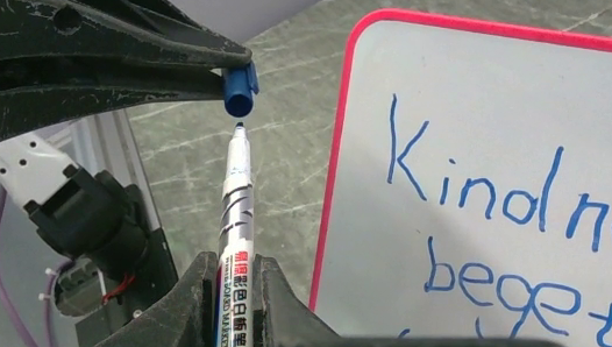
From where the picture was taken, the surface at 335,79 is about 66.5 cm away.
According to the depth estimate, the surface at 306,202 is 55.9 cm from the camera.
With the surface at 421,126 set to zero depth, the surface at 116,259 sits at 21.4 cm.
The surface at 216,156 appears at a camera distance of 63.7 cm.
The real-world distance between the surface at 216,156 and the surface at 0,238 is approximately 32.1 cm.
